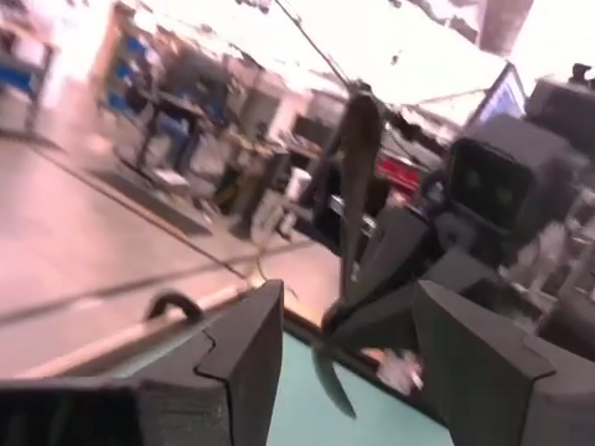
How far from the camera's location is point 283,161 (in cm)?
412.4

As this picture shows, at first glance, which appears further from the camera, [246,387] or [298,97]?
[298,97]

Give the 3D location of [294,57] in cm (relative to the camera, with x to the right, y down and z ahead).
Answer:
(-3.1, -195.8, 477.2)

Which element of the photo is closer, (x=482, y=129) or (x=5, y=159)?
(x=482, y=129)

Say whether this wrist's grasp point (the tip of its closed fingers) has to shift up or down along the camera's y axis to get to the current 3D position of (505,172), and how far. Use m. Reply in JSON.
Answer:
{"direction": "up", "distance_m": 0.044}

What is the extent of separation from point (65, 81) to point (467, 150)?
19.261 feet

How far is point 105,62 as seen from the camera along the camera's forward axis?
515.5 centimetres

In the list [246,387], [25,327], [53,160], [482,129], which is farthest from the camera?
[53,160]

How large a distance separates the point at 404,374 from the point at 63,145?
452.1 centimetres

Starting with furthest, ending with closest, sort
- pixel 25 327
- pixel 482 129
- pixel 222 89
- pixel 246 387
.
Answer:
pixel 222 89 > pixel 25 327 > pixel 482 129 > pixel 246 387

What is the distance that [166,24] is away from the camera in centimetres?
503.7

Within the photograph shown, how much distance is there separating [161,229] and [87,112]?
9.287 ft

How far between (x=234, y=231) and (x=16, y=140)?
7.174ft

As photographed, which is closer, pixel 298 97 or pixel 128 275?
pixel 128 275

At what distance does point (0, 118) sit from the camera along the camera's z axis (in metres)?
4.056

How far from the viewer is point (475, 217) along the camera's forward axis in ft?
0.700

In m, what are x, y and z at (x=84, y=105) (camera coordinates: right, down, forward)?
(-2.679, -1.479, 5.175)

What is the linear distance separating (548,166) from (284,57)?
502.1 cm

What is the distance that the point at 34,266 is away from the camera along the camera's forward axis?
2.119 meters

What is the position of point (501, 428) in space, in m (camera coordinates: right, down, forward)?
(0.034, 0.034, 0.065)

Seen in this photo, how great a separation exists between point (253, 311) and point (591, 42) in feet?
14.563

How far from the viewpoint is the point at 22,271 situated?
6.674 feet

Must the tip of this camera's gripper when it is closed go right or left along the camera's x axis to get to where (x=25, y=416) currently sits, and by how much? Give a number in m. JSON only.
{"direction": "left", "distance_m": 0.039}

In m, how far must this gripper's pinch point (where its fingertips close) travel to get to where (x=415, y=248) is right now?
0.104

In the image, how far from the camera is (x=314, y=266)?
3.977 meters

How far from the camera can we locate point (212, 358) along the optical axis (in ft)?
0.211

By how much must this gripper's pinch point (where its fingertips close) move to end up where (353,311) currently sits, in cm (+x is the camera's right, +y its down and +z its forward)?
(1.0, 1.8, 6.4)
